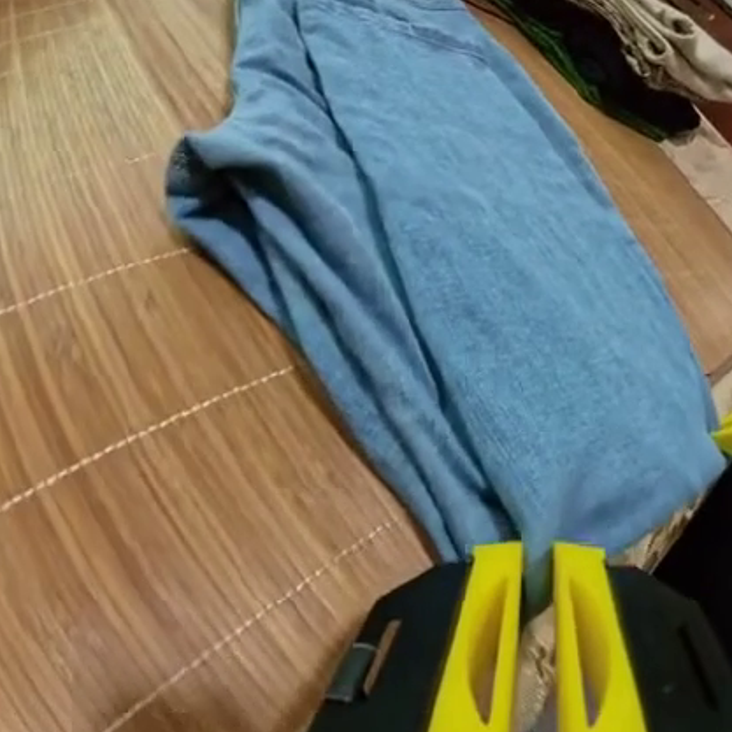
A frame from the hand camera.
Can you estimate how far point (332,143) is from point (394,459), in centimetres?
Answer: 20.7 cm
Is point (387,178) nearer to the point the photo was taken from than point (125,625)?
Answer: no
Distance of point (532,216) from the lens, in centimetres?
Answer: 37.2 cm
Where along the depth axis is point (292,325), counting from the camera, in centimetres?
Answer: 22.9 cm
